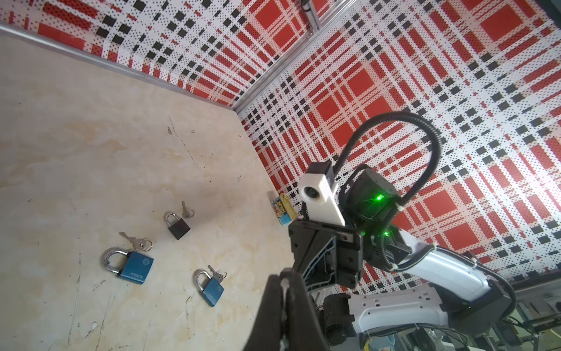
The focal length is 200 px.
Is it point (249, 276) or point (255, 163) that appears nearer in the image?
point (249, 276)

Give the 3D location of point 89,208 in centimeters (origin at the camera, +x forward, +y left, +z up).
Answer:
(30.2, 29.8, -4.9)

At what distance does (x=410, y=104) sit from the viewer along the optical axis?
2.187 feet

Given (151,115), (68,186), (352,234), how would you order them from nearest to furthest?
(352,234) → (68,186) → (151,115)

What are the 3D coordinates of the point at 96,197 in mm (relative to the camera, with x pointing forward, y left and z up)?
(315, 301, -36)

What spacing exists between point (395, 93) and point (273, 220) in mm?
590

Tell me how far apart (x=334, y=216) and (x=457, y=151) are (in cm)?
61.1

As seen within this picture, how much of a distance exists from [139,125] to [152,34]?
0.24 metres

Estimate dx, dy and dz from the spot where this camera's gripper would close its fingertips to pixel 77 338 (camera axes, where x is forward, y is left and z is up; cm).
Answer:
(14.0, 24.5, -13.1)

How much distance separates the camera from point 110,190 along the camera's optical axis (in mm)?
336

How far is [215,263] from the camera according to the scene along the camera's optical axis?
0.43 m

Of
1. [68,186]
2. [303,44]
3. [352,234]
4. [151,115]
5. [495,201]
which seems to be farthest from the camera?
[303,44]

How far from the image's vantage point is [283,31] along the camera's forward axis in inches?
27.30

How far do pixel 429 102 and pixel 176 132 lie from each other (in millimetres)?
777

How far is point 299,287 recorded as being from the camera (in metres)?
0.08

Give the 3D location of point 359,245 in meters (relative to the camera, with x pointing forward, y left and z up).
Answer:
(0.252, -0.096, -0.085)

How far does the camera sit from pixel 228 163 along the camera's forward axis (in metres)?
0.64

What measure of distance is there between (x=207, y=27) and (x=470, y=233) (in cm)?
98.9

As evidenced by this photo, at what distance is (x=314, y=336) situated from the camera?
0.06 metres

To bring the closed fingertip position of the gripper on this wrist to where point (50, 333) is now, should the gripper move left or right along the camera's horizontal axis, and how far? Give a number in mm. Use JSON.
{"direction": "left", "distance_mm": 262}

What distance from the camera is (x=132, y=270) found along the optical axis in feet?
0.97

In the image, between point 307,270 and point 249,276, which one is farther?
point 249,276

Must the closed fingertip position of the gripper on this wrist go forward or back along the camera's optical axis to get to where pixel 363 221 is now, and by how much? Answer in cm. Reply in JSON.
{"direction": "forward", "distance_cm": 22.1}

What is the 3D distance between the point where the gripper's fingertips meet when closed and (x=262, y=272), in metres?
0.48

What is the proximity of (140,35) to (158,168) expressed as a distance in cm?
32.8

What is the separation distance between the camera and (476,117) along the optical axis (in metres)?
0.60

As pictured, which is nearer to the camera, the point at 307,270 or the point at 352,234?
the point at 307,270
